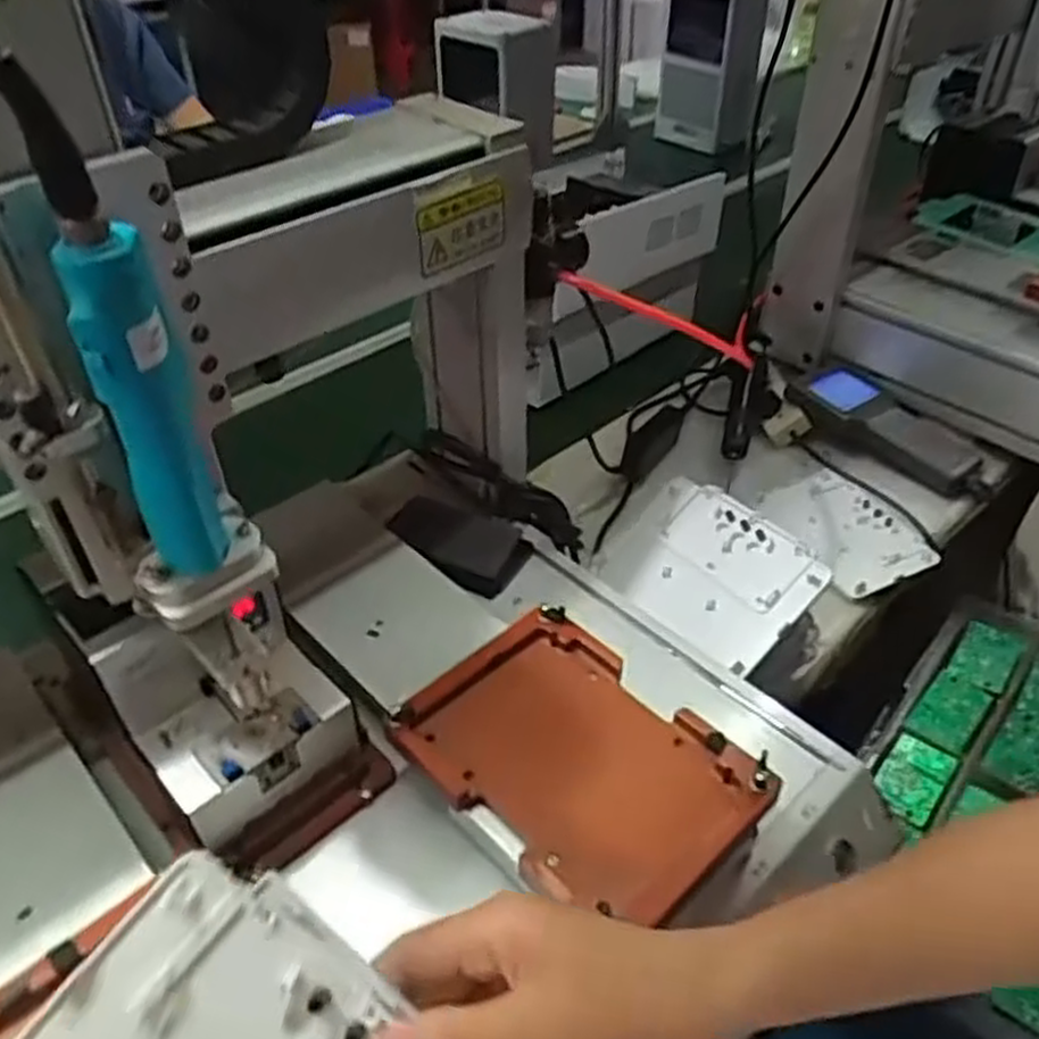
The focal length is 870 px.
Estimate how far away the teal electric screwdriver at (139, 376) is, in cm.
38.8
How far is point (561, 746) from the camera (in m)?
0.578
